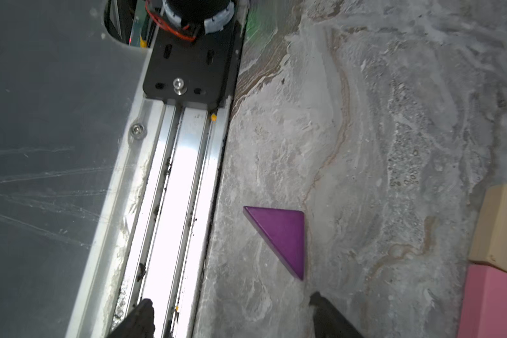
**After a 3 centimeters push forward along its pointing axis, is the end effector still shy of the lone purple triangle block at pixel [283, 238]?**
Yes.

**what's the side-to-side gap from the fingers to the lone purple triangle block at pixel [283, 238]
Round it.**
3 centimeters right.

